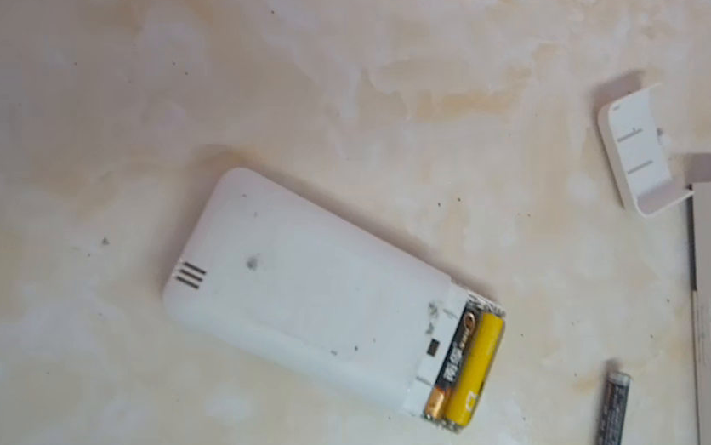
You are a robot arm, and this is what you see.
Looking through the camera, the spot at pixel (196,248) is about 0.204 m away.
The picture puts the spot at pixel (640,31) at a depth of 0.266 m.
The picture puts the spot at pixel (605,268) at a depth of 0.260 m.
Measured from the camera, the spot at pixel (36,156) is 0.206 m away.
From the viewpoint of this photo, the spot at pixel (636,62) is 0.265 m away.
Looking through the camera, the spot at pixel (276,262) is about 0.208 m away.
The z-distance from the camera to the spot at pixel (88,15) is 0.209 m.
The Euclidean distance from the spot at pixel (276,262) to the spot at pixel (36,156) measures 0.084 m.
